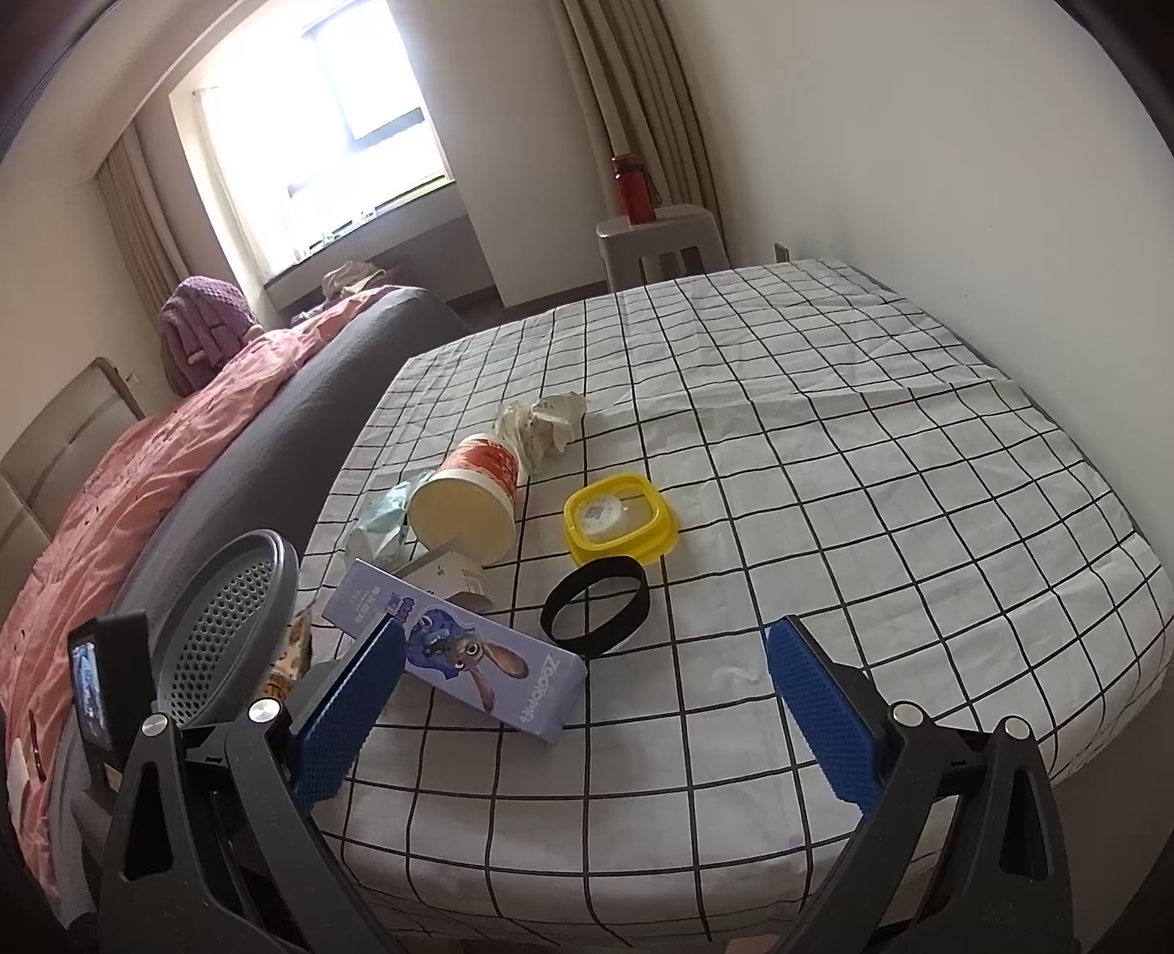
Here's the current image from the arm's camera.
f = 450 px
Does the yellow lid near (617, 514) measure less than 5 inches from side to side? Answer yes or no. yes
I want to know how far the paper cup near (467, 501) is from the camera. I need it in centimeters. 27.5 centimeters
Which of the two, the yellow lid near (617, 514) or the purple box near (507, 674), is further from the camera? the yellow lid
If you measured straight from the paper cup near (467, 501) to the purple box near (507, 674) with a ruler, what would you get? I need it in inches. 4.7 inches
